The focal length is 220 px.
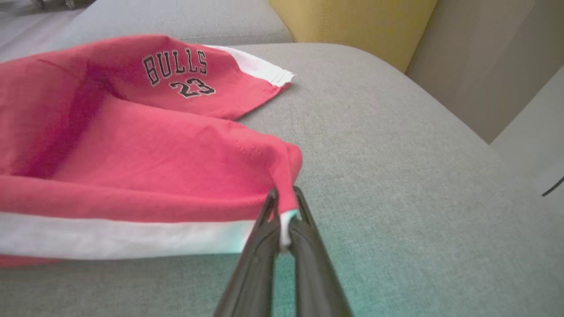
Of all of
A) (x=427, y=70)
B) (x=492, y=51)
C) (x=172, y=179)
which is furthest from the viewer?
(x=427, y=70)

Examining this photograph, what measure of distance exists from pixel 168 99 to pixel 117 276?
0.484ft

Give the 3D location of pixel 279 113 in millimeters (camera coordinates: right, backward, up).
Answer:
(-3, -229, 66)

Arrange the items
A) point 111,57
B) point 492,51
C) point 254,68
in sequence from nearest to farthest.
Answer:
1. point 111,57
2. point 254,68
3. point 492,51

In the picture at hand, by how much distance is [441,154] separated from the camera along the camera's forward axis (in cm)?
21.8

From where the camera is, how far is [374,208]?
169mm

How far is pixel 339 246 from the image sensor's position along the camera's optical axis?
0.487 ft

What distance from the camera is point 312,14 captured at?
0.474 meters

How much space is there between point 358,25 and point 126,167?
0.557 m

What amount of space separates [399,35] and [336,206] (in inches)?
22.75

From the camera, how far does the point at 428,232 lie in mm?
162

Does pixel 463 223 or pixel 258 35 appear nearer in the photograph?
pixel 463 223

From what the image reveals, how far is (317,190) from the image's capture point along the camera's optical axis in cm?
17.3

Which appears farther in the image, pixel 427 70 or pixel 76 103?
pixel 427 70

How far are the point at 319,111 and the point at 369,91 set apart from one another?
0.321 feet

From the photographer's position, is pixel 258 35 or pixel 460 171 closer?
pixel 460 171

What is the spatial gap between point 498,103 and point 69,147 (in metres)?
0.808

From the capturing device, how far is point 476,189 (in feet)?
0.635

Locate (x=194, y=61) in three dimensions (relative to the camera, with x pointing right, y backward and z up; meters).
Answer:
(-0.087, -0.213, 0.113)

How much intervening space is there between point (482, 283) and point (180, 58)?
30.4cm

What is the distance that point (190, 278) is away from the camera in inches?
5.02

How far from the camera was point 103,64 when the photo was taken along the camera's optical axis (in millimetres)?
160

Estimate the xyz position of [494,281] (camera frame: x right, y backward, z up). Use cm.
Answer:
(14.8, -14.4, -7.4)
